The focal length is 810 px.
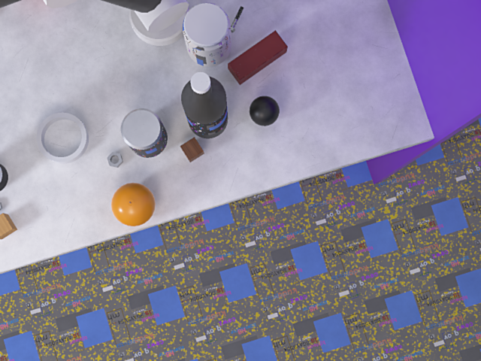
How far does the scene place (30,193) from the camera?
151.7 cm

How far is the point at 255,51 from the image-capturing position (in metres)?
1.506

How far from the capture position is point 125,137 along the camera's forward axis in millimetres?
1418

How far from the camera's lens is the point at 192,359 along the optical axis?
2.185 meters

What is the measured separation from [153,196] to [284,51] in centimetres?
36.9

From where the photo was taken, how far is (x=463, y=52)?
124.0cm

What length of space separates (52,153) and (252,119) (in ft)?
1.260

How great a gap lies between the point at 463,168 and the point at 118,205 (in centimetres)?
116.3

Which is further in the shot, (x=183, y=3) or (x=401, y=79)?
(x=401, y=79)

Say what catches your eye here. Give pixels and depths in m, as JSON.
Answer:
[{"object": "ball", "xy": [264, 110], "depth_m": 1.479}, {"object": "block", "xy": [257, 57], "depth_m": 1.504}]

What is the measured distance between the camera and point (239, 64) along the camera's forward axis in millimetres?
1503

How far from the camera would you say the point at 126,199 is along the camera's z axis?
56.79 inches

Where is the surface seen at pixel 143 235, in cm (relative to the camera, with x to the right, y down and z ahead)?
(-26.6, 15.2, 222.3)

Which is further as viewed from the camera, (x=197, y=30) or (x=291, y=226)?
(x=291, y=226)

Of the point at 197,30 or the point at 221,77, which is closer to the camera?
the point at 197,30

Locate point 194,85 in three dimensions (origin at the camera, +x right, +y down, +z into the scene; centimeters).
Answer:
(-7.1, -14.6, 123.4)

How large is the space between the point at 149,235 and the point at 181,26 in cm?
84.3

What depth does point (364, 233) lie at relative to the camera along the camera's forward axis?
2.225 m
